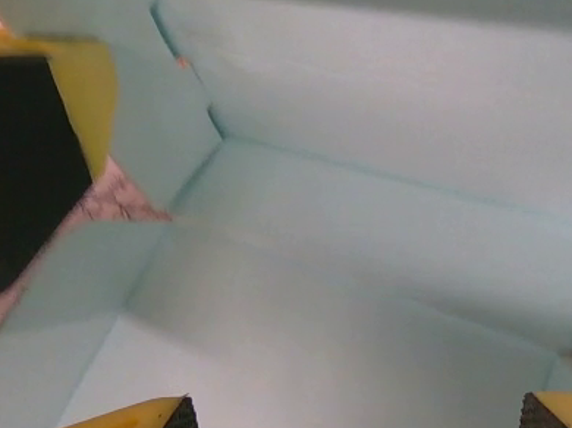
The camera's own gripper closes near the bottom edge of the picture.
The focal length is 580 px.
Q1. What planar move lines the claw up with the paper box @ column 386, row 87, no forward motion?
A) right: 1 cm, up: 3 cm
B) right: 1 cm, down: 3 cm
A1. A

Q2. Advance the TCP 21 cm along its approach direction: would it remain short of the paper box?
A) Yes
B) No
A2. B

